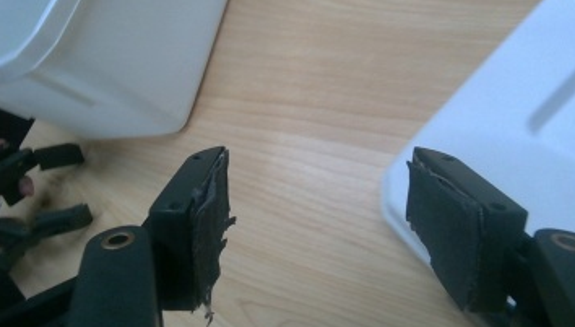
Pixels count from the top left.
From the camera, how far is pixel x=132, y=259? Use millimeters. About 63 millimeters.
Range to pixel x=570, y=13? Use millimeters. About 152 millimeters.
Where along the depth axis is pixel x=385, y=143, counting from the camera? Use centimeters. About 20.4 centimeters.
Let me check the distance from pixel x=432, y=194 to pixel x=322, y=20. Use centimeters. About 21.6 centimeters.
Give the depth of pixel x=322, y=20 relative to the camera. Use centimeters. About 26.8 centimeters.
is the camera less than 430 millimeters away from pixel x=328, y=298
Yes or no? Yes.
